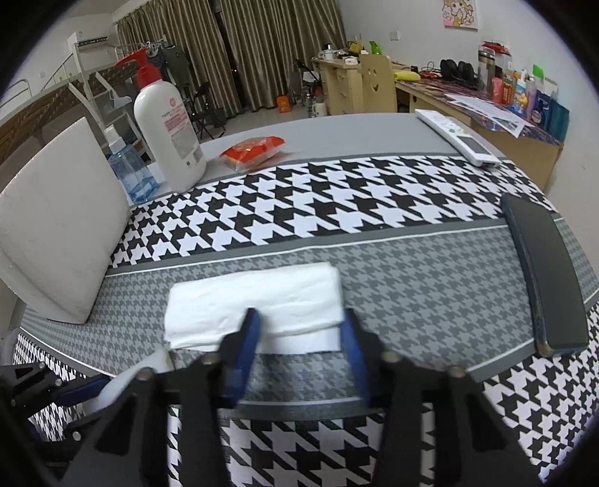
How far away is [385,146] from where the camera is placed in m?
0.251

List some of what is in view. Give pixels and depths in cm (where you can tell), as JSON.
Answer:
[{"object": "dark flat case", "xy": [543, 272]}, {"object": "folded towel", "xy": [255, 302], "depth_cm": 12.6}]

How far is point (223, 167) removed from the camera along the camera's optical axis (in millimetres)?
277

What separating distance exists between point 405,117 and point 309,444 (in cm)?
44.3

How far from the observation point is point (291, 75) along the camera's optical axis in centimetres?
245.9

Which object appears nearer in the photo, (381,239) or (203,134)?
(381,239)

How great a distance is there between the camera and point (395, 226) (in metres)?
0.167

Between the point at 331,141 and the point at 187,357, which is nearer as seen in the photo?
the point at 187,357

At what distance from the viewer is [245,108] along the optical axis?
3.092 m

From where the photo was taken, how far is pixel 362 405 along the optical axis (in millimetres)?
96

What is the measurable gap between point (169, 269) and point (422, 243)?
0.677 feet

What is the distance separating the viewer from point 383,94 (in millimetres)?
718

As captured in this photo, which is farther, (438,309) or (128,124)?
(128,124)

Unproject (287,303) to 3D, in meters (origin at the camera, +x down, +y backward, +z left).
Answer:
(0.026, -0.122, 0.007)

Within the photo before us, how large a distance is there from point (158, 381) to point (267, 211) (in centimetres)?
16.4

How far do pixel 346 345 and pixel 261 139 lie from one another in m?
0.239

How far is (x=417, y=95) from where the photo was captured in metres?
0.520

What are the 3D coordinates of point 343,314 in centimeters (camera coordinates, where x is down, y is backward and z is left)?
(3.1, -11.6, -2.3)
